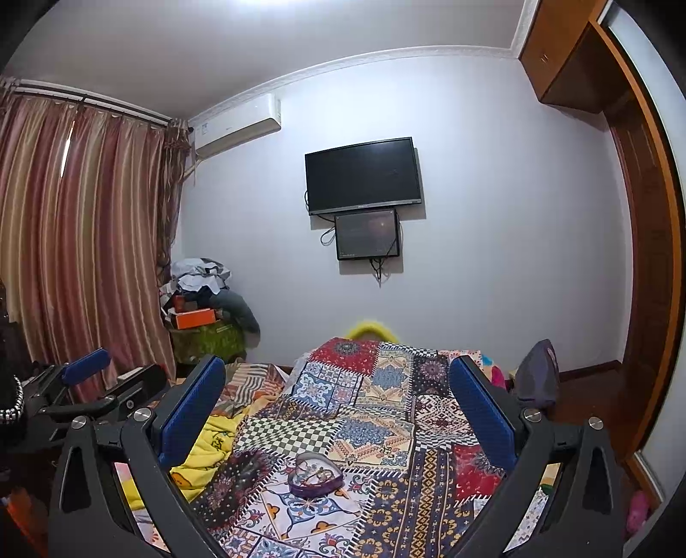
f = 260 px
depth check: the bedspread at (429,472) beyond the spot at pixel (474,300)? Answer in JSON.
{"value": false}
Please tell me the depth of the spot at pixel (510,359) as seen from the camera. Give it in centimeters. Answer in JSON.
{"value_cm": 145.6}
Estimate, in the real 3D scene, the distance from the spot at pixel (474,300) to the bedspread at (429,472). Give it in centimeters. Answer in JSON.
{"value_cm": 135.3}
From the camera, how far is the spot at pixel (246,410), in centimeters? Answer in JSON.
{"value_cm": 82.1}
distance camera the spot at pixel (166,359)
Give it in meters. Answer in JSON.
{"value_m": 1.670}
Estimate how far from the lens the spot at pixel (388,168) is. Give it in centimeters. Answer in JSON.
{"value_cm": 151.7}
